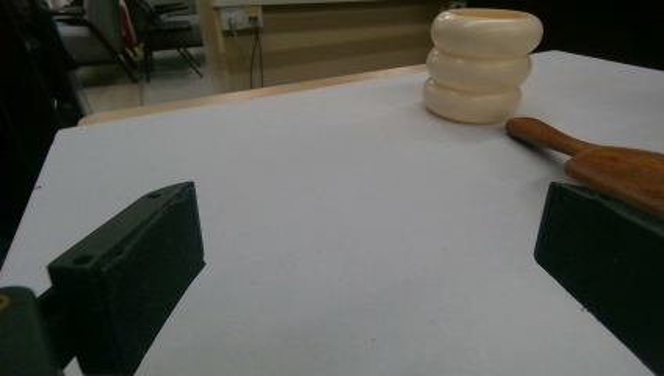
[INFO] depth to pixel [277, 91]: 49.7 cm
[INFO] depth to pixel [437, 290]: 17.4 cm
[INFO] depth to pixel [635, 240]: 6.3 cm
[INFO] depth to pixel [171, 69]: 329.0 cm
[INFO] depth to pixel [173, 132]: 34.3 cm
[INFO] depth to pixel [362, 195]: 24.8 cm
